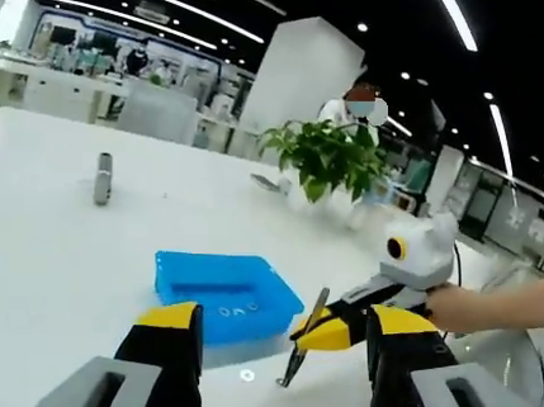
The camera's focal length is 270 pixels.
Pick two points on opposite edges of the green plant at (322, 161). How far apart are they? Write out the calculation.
Actual span ≈ 34.0 cm
Opposite edges: (279, 161), (383, 161)
Span in the image = 383 − 279 = 104 px
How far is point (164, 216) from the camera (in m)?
0.492
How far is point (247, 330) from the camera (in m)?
0.273
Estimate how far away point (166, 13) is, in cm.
404.6
